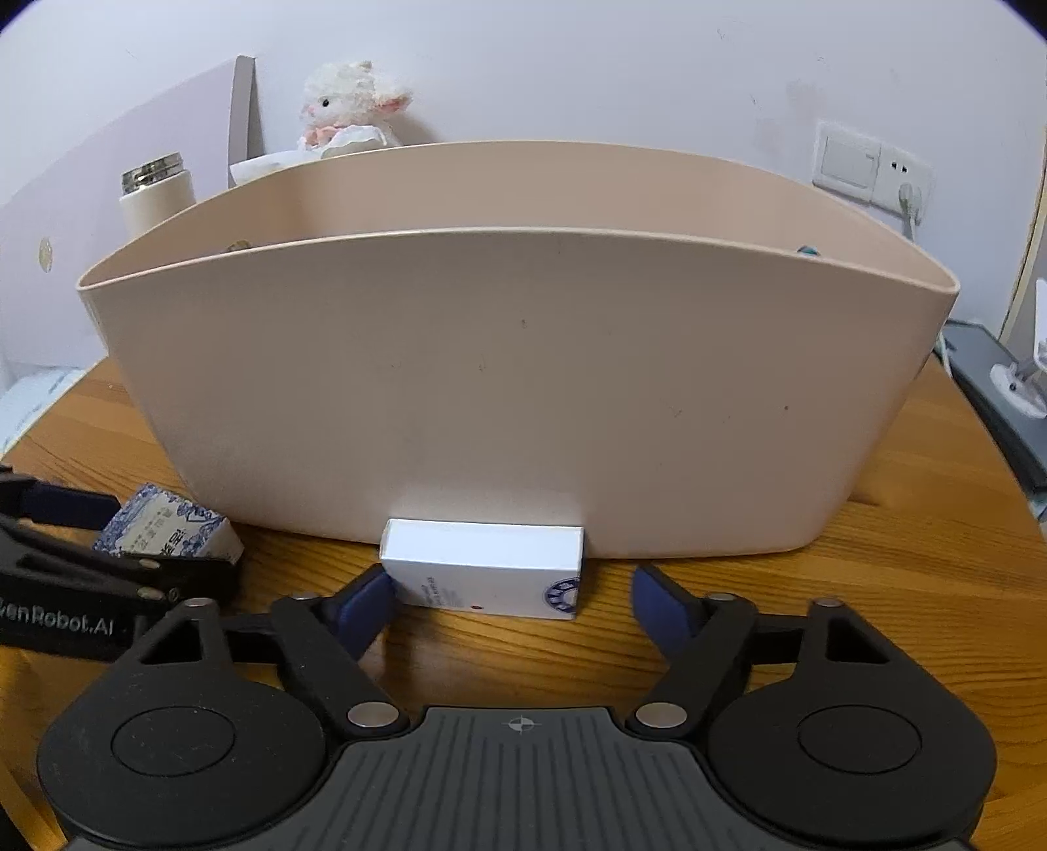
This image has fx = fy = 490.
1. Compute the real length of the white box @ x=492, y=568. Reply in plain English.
Tip to tip, the white box @ x=492, y=568 measures about 6cm.
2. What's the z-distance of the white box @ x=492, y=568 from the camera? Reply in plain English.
The distance between the lens and the white box @ x=492, y=568 is 14cm.
